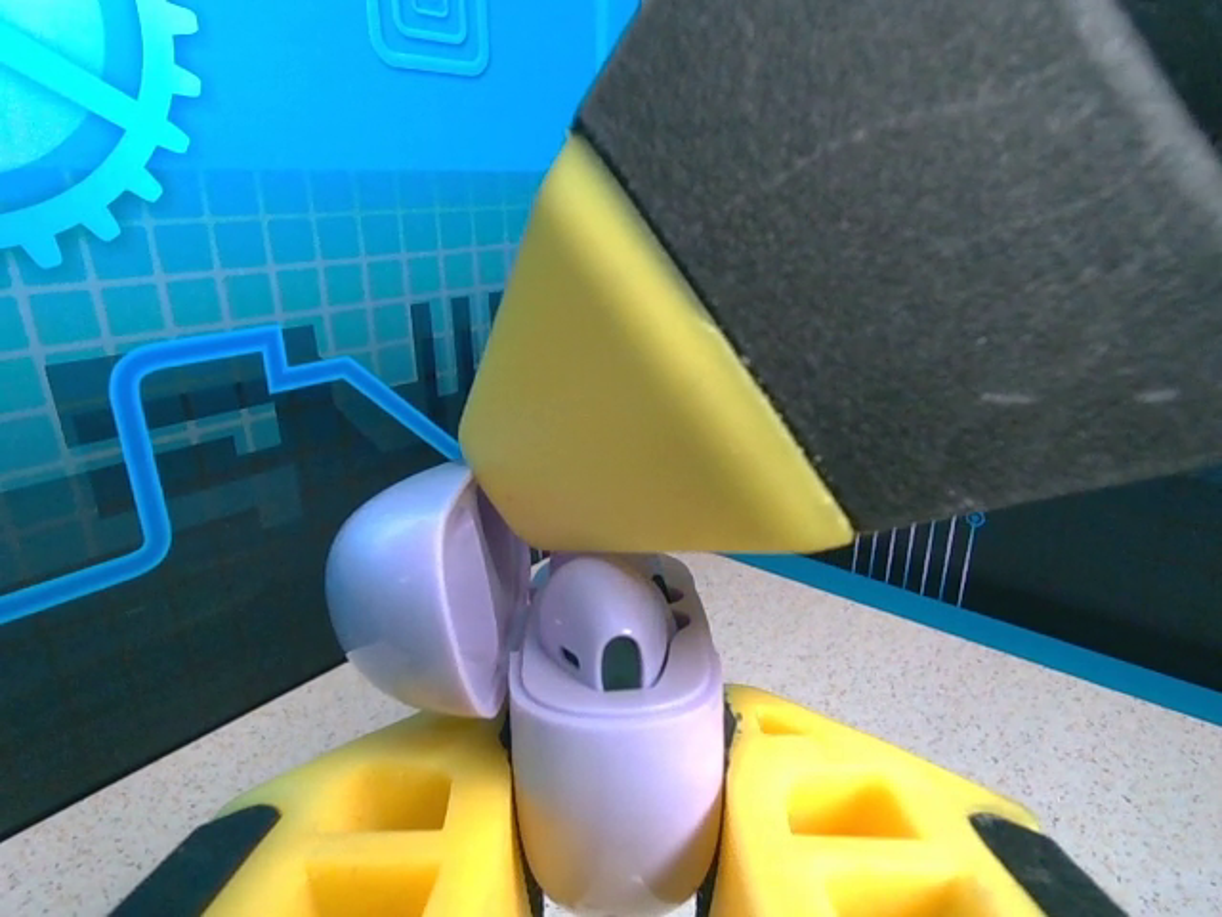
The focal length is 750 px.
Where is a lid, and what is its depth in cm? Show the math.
Pixel: (426, 564)
Edge pixels: (400, 699), (452, 464)
Apparent span = √((452 - 400)² + (699 - 464)²) = 241 px
Physical span ≈ 2.4 cm
Depth = focal length × physical span / apparent span = 750 × 2.4 / 241 = 7.5 cm
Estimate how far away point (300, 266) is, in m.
0.55
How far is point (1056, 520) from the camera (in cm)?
66.0
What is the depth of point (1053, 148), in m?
0.04
